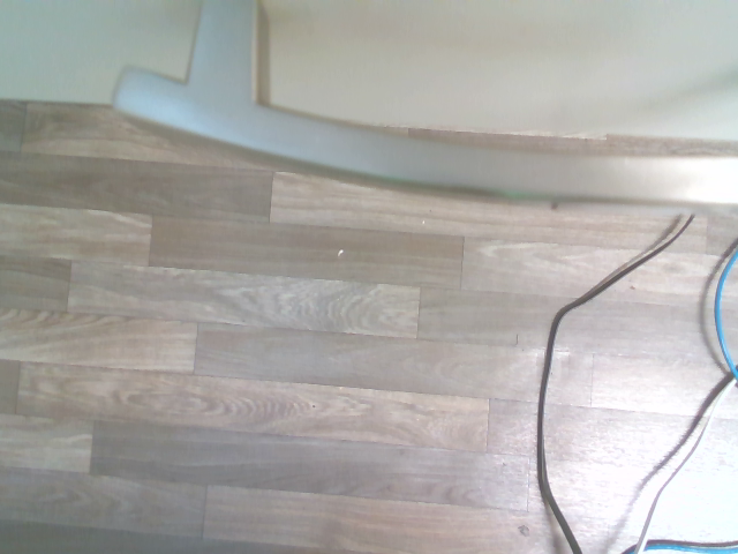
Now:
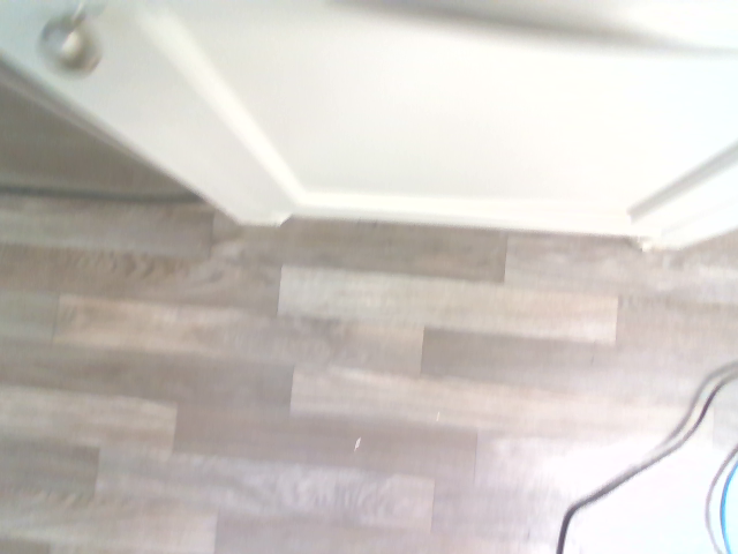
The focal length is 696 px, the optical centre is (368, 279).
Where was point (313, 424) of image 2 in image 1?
[294, 234]
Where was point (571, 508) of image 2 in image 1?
[560, 312]
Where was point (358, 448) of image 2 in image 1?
[340, 258]
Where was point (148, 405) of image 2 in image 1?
[121, 218]
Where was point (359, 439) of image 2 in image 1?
[341, 250]
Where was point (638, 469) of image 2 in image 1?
[629, 271]
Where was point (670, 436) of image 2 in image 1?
[662, 237]
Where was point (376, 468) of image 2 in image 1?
[360, 277]
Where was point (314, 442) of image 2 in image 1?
[295, 253]
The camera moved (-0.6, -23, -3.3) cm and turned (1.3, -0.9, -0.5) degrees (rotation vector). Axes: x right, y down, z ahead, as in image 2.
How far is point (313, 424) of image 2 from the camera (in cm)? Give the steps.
Match in image 1: (294, 234)
Lens distortion: small
Corrected for the turn = (294, 234) rotated by (-1.3, 0.9, 0.5) degrees = (305, 249)
Parallax in y = 249 - 424 = -175 px
Pixels from centre = 249 - 279 = -30 px
Depth = (focal length * move down - pixels from centre * move ahead) / parallax = (696 * (-23) - (-30) * (-3.3)) / (-175) = (-16008 - 99) / (-175) = -16107 / (-175) = 92.0 cm
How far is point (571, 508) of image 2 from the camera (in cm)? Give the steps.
Match in image 1: (560, 312)
Lens distortion: small
Corrected for the turn = (560, 312) rotated by (-1.3, 0.9, 0.5) degrees = (572, 330)
Parallax in y = 330 - 508 = -178 px
Pixels from centre = 330 - 279 = 51 px
Depth = (focal length * move down - pixels from centre * move ahead) / parallax = (696 * (-23) - 51 * (-3.3)) / (-178) = (-16008 - (-168.3)) / (-178) = -15839.7 / (-178) = 89.0 cm
